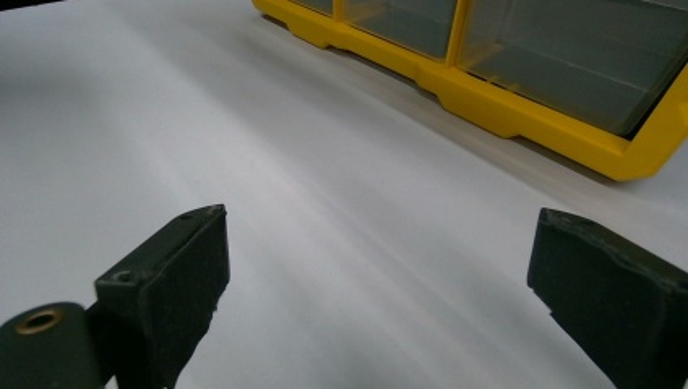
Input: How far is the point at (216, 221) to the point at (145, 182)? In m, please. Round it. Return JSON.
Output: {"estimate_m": 0.16}
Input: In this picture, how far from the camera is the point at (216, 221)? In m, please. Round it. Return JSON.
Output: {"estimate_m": 0.07}
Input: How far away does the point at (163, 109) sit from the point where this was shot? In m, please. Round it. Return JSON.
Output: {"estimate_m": 0.26}
